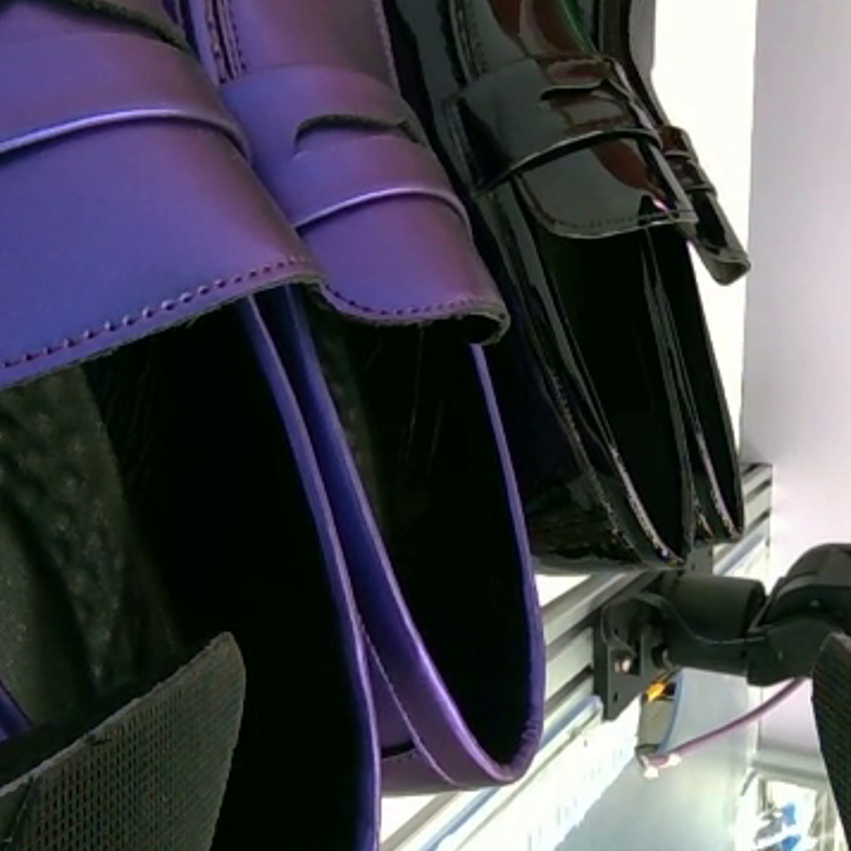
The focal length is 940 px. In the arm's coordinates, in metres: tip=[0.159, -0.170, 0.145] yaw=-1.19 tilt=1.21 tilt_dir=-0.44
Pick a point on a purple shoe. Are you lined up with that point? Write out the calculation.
Purple shoe: pixel (382, 356)
Where the gripper would land if it went straight down: (100, 581)
Gap right in the picture: about 0.093 m
Gap up in the picture: about 0.046 m
Picture right, in the arm's axes = (cos(yaw), sin(yaw)) = (cos(-1.19), sin(-1.19)) = (0.372, -0.928)
Picture up, in the arm's axes = (-sin(yaw), cos(yaw)) = (0.928, 0.372)
Move = gap right * picture right + gap up * picture up = 0.093 * (0.372, -0.928) + 0.046 * (0.928, 0.372) = (0.077, -0.069) m
New position = tip + move = (0.159, -0.170) + (0.077, -0.069) = (0.236, -0.239) m
Length of the move = sqrt(0.077^2 + (-0.069)^2) = 0.103 m
Lined up (within 0.02 m)? 0.103 >= 0.02, so no
